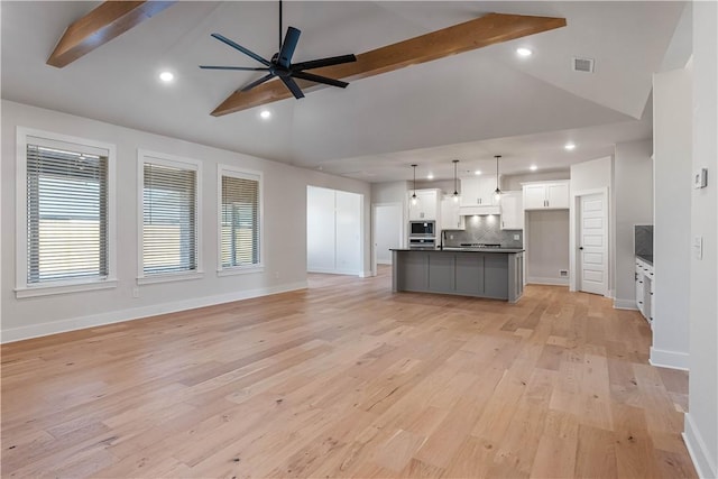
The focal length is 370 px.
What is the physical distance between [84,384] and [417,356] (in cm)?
282

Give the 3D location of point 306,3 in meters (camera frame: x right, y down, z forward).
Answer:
(-0.55, -2.49, 3.94)

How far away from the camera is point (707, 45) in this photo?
1859 mm

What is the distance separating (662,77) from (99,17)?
4.92 meters

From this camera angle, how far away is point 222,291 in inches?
258

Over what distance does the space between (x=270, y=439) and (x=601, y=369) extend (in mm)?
2850

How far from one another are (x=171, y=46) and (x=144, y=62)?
382 mm

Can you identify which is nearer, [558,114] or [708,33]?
[708,33]

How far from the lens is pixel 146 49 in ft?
13.2

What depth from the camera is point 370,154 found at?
6750 mm

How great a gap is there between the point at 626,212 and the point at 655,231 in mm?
3066

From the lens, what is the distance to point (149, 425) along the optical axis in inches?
91.1

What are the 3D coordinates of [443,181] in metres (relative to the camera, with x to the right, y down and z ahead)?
(2.31, -1.59, 10.14)

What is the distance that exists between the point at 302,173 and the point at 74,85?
14.7 feet

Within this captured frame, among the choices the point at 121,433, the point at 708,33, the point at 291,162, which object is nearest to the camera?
the point at 708,33

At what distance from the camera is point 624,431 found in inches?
88.0

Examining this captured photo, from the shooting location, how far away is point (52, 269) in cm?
450

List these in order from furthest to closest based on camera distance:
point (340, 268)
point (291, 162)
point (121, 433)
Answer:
point (340, 268) > point (291, 162) > point (121, 433)

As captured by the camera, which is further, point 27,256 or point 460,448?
point 27,256

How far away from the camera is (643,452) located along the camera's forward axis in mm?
2018

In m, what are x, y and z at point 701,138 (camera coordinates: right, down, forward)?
(1.78, -0.52, 1.93)

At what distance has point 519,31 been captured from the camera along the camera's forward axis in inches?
127

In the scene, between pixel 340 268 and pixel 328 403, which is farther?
pixel 340 268
